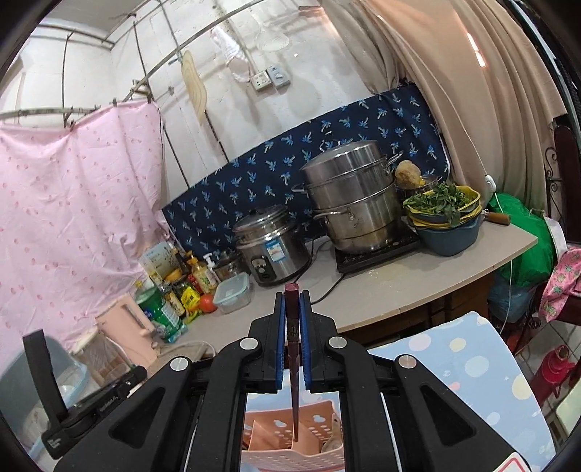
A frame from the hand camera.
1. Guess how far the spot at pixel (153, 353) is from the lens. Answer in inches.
23.6 inches.
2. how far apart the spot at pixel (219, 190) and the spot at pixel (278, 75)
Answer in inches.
25.8 inches.
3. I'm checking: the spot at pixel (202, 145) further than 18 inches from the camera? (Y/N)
Y.
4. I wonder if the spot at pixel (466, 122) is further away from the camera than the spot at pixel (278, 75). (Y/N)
N.
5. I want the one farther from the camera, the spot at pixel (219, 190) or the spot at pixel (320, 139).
The spot at pixel (219, 190).
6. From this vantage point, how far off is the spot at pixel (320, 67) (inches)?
34.0 inches.
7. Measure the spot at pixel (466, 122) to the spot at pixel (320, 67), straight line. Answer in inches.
28.9 inches.
